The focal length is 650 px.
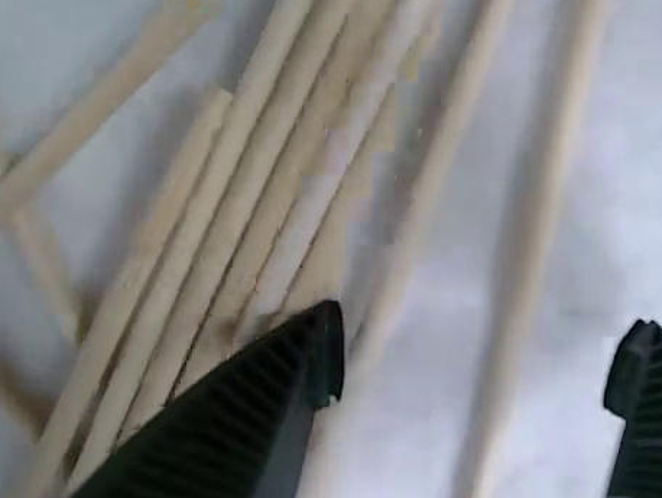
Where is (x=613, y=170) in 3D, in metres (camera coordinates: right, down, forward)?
(0.053, -0.015, 0.120)

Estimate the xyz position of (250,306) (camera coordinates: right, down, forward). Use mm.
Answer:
(-16, 11, 133)

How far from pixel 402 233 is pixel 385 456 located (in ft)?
0.163

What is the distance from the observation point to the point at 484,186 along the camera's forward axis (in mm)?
123

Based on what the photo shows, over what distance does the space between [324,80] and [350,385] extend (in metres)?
0.062

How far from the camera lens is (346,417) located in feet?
0.456

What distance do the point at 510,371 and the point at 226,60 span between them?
0.083 metres

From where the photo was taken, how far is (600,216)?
0.402ft

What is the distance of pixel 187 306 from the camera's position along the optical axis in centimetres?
13.3

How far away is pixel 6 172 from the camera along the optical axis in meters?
0.132

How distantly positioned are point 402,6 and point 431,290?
0.054 meters

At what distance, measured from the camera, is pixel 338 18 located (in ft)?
0.384

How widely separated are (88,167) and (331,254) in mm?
50

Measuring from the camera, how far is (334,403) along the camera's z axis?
5.42 inches

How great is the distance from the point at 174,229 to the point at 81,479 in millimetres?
58

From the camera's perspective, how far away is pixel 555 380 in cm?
13.3

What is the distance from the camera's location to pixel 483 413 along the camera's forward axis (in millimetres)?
136

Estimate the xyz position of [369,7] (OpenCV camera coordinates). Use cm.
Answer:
(0.7, -4.3, 11.7)

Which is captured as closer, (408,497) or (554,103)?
(554,103)
